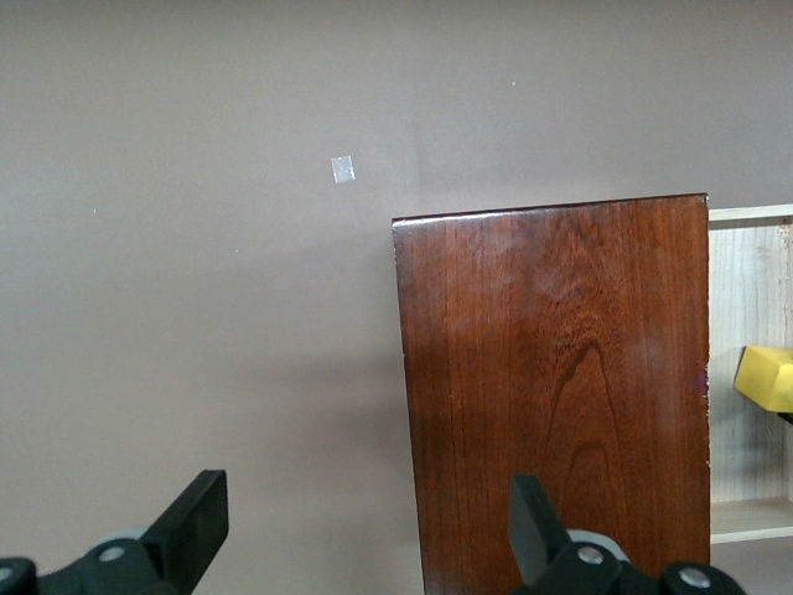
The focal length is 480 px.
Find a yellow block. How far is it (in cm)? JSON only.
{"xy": [763, 378], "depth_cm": 46.7}
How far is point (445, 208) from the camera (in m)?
0.587
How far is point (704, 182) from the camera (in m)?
0.584
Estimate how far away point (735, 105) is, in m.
0.572
